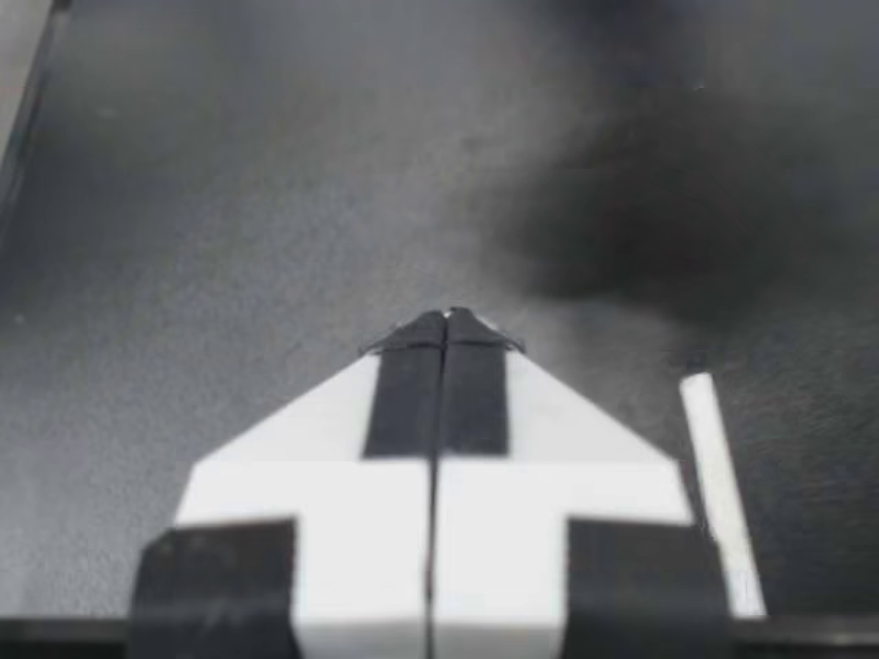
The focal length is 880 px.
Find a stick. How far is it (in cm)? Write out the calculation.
Pixel: (718, 486)
Edges: (703, 502), (740, 493)
Size in pixels = √((740 - 703)² + (502 - 493)²) = 38 px
Physical size ≈ 1.2 cm
Depth = focal length × physical size / size in pixels = 880 × 1.2 / 38 = 27.8 cm
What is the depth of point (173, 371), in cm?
36.5
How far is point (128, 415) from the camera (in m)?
0.360
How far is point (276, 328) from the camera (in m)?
0.363
